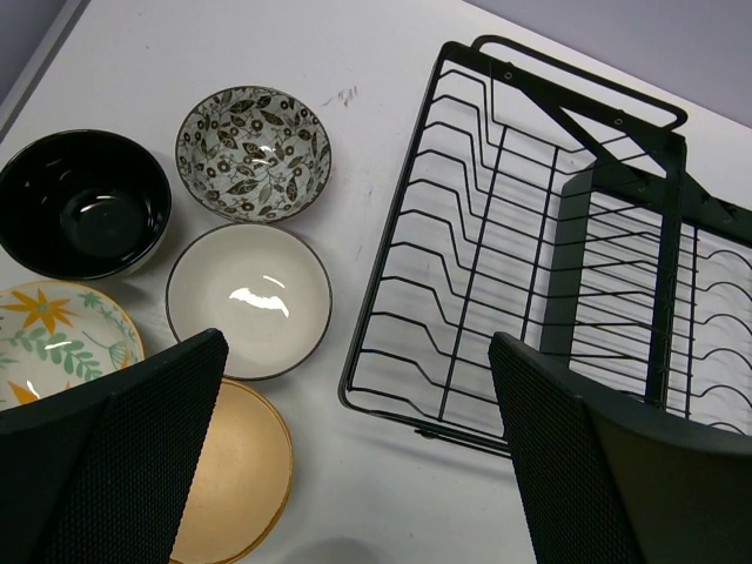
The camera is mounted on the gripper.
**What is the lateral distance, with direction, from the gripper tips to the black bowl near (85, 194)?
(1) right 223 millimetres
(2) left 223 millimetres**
(2)

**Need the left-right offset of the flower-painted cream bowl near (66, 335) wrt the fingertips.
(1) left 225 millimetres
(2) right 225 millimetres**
(1)

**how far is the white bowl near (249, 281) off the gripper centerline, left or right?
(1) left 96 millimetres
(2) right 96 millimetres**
(1)

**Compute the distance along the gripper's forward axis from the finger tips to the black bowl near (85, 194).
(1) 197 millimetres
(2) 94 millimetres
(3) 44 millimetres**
(1)

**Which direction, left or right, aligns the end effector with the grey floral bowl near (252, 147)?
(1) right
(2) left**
(2)

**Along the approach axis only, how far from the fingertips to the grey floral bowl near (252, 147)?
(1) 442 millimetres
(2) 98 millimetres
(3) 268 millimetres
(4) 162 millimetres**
(3)

